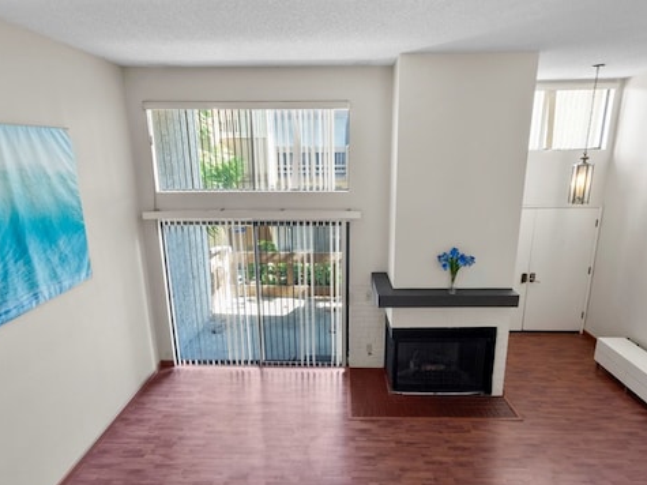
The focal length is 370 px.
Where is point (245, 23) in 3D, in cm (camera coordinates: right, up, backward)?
(-52, 147, -256)

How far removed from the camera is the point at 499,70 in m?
3.42

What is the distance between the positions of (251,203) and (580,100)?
14.6 feet

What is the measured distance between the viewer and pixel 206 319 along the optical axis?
4.62m

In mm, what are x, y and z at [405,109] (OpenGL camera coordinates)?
(781, 1258, -3552)

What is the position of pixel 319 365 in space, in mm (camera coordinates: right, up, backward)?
(-44, -1543, -4671)

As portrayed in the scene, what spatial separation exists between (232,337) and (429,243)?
2652 millimetres

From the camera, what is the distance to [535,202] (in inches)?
198

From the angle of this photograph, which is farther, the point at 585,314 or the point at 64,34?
the point at 585,314

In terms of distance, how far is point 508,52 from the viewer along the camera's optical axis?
3.38m

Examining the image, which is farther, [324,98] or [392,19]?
[324,98]

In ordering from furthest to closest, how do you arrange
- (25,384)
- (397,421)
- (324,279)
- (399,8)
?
1. (324,279)
2. (397,421)
3. (25,384)
4. (399,8)

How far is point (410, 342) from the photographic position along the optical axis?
160 inches

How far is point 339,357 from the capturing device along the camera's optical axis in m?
4.66

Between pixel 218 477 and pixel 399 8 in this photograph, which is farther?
pixel 218 477

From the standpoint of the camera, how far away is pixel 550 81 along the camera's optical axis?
4.72 metres

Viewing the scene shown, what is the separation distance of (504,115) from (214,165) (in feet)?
10.1

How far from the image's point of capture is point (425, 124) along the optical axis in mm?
3566

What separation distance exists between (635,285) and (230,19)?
5113 mm

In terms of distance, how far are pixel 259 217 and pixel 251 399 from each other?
200cm

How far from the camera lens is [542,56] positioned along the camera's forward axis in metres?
3.48

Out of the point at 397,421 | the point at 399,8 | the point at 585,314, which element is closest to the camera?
the point at 399,8

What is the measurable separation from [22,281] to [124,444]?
1795 millimetres
